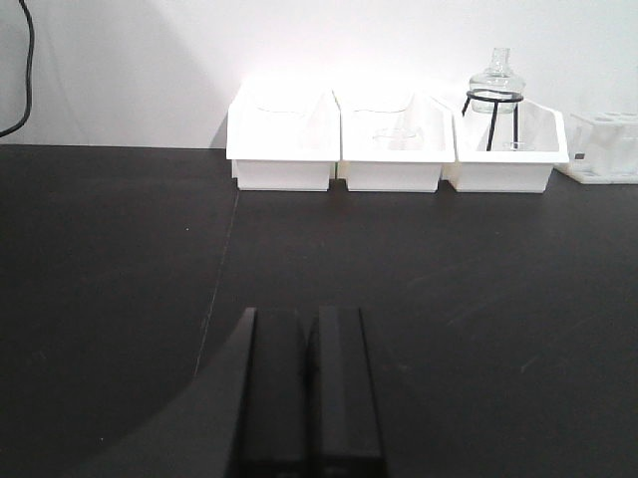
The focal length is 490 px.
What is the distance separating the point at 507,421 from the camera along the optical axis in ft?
1.07

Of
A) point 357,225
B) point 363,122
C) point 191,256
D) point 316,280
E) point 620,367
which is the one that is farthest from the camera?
point 363,122

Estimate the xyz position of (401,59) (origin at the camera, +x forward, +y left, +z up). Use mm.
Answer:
(828, -158, 265)

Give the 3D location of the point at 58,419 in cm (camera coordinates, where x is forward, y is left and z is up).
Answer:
(31.6, 15.8, -12.9)

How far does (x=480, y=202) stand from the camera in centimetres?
67.7

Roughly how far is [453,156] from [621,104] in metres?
0.44

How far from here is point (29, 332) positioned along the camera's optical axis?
0.40 m

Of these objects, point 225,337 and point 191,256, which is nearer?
point 225,337

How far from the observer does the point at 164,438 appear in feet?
0.23

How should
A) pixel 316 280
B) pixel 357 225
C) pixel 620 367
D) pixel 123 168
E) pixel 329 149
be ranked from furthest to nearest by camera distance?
pixel 123 168 > pixel 329 149 > pixel 357 225 > pixel 316 280 > pixel 620 367

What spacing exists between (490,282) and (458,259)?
0.05m

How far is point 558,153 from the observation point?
675 millimetres

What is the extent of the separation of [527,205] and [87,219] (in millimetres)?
566

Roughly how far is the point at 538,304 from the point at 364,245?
18.3 centimetres

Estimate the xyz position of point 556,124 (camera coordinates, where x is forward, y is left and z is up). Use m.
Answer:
(0.693, -0.349, 0.129)

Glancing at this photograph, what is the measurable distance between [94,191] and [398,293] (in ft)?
1.44

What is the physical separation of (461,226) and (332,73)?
37.1cm

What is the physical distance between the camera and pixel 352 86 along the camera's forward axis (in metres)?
0.84

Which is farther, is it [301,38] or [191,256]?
[301,38]

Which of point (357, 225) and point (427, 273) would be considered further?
point (357, 225)

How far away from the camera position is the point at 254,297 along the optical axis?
449 mm

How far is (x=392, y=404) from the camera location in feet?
0.27

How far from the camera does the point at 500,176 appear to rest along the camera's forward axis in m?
0.70
